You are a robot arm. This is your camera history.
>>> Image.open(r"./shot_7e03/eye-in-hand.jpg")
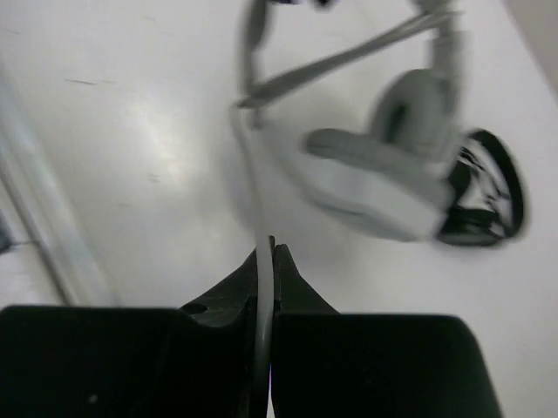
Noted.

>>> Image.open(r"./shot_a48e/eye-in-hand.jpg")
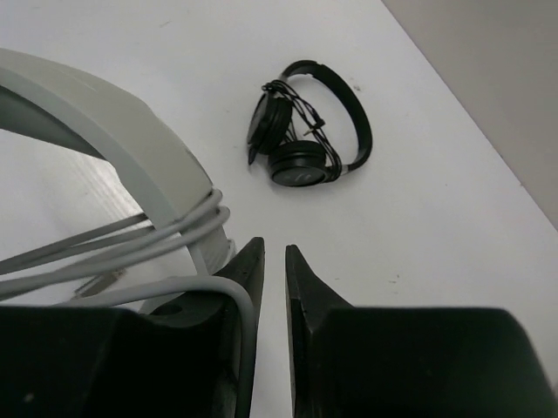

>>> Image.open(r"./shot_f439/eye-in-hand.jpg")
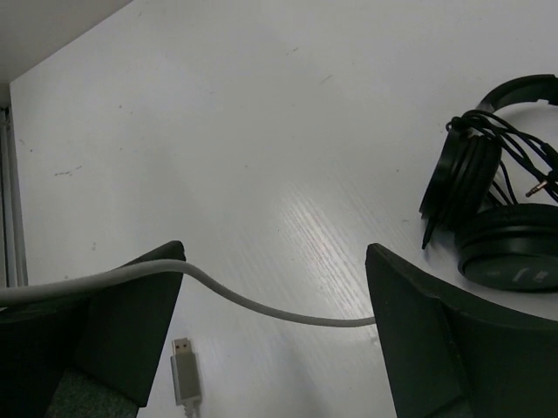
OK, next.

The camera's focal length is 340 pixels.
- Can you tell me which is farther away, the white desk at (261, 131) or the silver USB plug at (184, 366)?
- That would be the white desk.
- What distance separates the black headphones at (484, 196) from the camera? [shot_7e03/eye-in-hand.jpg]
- The depth is 410mm.
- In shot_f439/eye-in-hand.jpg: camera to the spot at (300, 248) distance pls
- It's roughly 285mm from the lens.
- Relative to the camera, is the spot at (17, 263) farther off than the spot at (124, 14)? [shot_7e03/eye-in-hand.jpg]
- No.
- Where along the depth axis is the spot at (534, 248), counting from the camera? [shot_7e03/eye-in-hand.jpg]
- 488mm.
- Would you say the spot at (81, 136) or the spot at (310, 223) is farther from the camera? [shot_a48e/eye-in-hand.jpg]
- Probably the spot at (310, 223).
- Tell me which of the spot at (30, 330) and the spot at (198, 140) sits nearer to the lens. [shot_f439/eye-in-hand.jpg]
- The spot at (30, 330) is in front.
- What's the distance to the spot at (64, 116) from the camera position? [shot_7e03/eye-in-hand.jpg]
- It's 353mm away.
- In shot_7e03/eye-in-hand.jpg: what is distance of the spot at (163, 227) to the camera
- Depth: 361mm.
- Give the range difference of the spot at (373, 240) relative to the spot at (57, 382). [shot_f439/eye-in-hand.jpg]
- By about 201mm.
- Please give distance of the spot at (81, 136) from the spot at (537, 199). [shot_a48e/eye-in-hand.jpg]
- 653mm or so.
